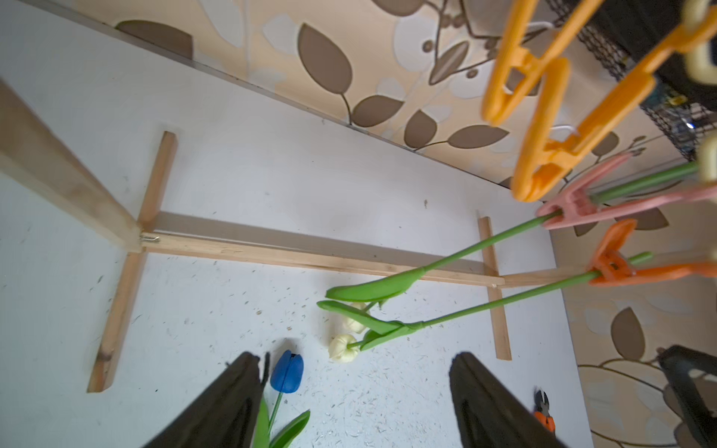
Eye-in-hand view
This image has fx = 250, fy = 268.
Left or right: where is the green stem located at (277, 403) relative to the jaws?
left

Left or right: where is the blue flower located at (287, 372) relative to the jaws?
left

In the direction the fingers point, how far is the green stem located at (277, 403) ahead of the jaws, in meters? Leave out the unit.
0.116

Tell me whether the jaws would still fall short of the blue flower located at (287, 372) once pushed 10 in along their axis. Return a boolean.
False

